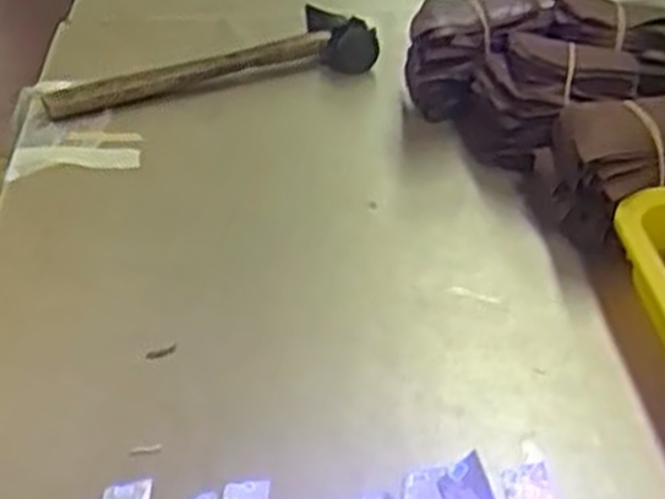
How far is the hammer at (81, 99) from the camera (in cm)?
72.6
